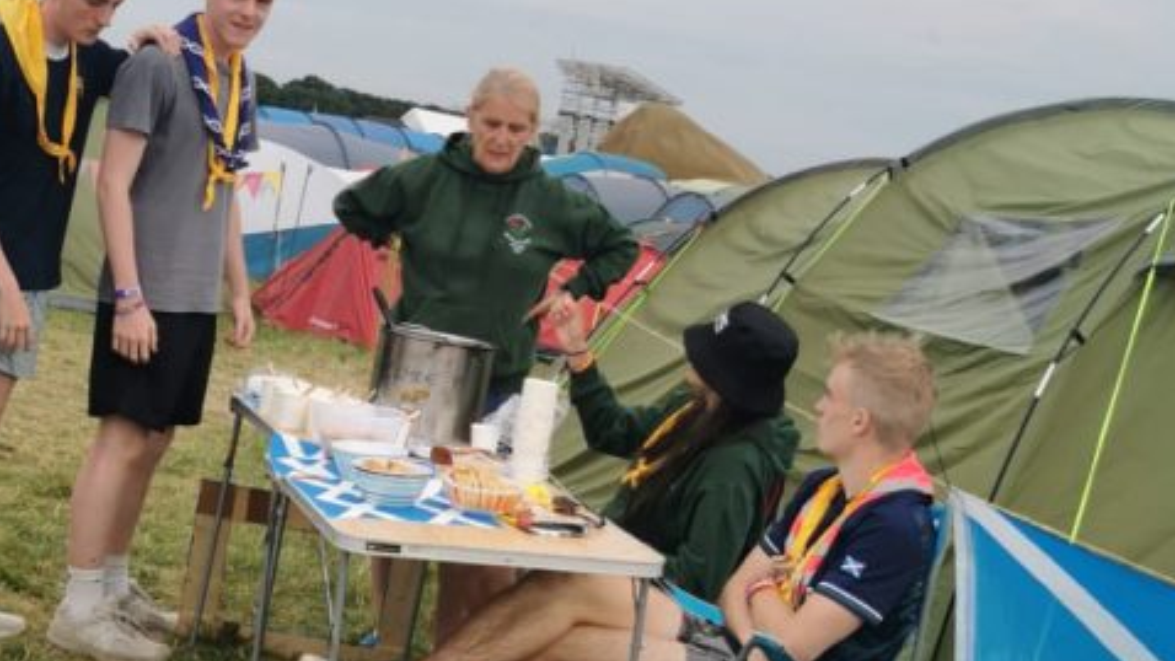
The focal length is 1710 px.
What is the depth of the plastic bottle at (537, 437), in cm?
403.3
